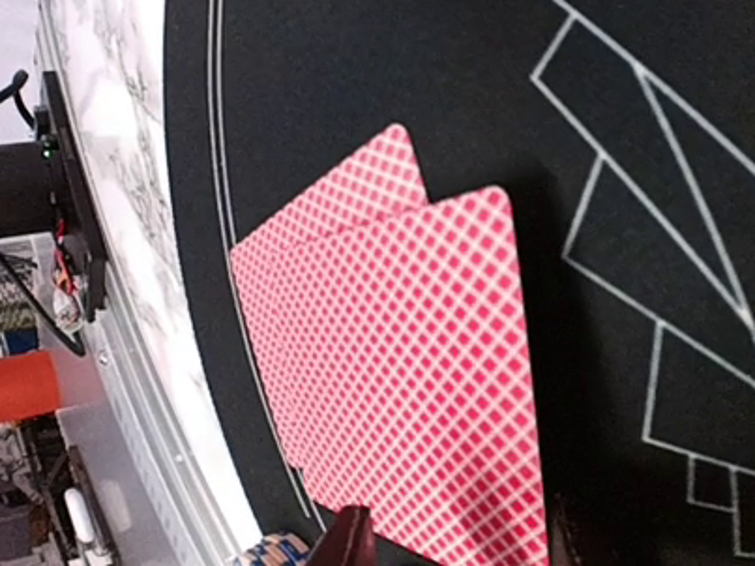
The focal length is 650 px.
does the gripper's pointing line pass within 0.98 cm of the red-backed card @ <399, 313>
No
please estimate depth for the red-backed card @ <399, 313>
11.2 cm
